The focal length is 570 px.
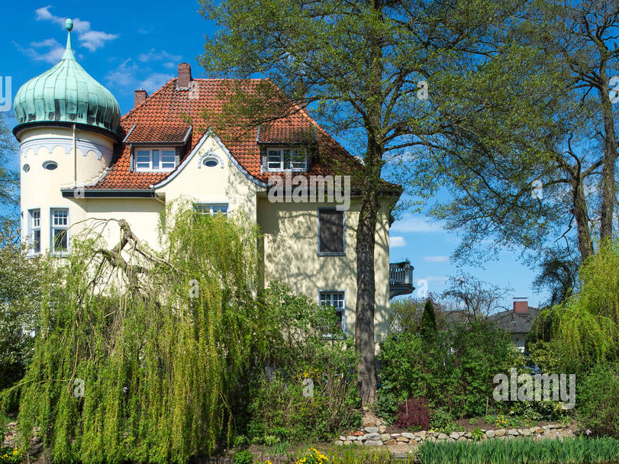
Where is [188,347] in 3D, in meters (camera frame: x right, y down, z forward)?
(-2.54, 2.42, 12.05)

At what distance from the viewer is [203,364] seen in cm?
1220

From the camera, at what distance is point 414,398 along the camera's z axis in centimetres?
1491

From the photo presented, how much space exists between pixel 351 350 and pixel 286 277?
178 inches

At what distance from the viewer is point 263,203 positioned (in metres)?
19.1

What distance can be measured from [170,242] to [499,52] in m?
9.86

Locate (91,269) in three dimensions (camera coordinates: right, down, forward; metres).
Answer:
(-5.06, 0.86, 13.33)

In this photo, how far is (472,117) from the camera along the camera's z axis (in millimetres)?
14498

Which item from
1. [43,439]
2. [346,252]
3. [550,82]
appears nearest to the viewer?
[43,439]

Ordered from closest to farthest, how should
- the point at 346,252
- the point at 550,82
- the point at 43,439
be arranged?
the point at 43,439 → the point at 550,82 → the point at 346,252

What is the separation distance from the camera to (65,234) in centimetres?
1839

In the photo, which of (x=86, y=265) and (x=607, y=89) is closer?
(x=86, y=265)

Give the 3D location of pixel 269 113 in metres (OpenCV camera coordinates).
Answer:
(-1.14, -3.40, 16.40)

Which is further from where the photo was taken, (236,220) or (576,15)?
(576,15)

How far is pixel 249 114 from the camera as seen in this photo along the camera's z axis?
1603 cm

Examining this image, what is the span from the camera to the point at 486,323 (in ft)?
55.0

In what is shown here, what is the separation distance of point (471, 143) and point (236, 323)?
791cm

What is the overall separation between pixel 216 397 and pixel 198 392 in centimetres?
46

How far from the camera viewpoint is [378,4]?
16.4 m

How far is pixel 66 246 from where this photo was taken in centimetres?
1867

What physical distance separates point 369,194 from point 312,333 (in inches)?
164

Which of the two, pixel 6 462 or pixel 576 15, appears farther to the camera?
pixel 576 15

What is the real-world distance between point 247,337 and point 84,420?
3877 mm
